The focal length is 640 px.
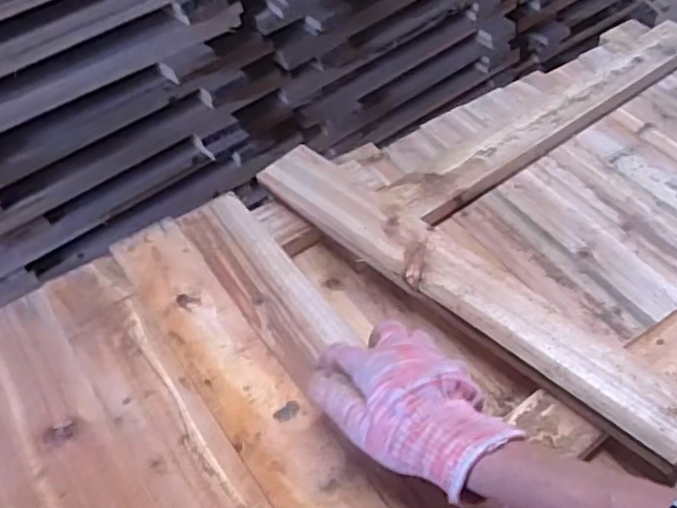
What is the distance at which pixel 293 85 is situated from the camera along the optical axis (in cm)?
108.0

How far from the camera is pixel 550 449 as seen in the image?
17.98 inches

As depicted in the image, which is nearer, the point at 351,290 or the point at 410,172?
the point at 351,290

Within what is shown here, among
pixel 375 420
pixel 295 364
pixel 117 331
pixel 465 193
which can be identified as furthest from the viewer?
pixel 465 193

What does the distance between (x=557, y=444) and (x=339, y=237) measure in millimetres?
288

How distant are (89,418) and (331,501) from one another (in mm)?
208

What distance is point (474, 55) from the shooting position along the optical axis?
1.28 meters

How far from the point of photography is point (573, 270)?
1.957 ft

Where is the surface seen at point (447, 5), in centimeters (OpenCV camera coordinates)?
(20.6, -44.9, 119.0)

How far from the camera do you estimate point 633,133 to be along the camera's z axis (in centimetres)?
71.4

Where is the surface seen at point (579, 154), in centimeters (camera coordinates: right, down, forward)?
(27.7, -11.4, 70.6)

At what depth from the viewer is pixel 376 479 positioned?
0.45 m

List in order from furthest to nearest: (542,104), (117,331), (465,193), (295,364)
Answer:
(542,104) → (465,193) → (117,331) → (295,364)

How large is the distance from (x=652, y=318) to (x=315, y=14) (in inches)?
27.57

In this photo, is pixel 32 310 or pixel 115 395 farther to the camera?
pixel 32 310

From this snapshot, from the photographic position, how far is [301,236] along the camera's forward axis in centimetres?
66.8

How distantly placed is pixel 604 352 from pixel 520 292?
91 mm

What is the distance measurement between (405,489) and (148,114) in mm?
712

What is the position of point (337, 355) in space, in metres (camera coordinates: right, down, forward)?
(0.003, 0.077, 0.490)

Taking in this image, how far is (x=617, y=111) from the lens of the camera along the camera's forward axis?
0.74 metres

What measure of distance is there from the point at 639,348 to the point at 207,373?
0.36 m

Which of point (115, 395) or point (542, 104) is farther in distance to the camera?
point (542, 104)

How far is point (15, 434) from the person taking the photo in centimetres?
54.9
